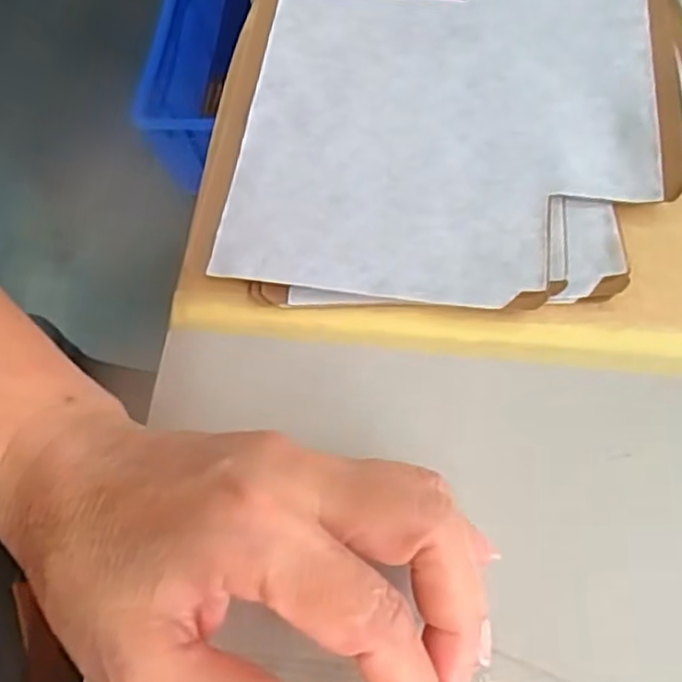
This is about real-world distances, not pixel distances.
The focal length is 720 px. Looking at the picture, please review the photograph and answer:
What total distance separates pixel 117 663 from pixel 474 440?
5.11 inches

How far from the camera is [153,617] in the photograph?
7.57 inches

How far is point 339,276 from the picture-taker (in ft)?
0.91

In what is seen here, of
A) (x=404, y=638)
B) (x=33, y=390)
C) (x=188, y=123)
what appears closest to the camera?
(x=404, y=638)

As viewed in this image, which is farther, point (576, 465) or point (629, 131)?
point (629, 131)

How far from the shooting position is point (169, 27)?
1.02 metres

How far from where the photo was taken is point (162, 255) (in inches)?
87.72

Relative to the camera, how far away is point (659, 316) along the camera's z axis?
0.27 m

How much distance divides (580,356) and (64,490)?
0.18 m

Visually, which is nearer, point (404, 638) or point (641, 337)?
point (404, 638)

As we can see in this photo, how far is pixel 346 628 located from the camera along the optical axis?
17.9 centimetres

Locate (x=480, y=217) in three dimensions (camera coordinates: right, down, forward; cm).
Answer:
(5.6, -5.0, 28.5)

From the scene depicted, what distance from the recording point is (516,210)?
11.20 inches

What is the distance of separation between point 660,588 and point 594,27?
0.24 metres

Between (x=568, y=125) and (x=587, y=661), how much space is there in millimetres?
203

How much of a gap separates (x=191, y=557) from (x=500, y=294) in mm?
147

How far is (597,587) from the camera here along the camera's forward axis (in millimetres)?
237

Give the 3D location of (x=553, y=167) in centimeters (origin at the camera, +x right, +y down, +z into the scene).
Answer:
(8.8, -7.2, 29.0)

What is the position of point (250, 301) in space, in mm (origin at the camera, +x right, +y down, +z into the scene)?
(-35, -16, 282)

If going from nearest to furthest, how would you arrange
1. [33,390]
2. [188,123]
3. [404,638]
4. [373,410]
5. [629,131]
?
1. [404,638]
2. [33,390]
3. [373,410]
4. [629,131]
5. [188,123]

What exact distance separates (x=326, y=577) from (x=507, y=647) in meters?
0.08

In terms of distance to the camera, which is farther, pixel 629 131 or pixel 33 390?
pixel 629 131

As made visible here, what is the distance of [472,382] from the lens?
0.865 feet
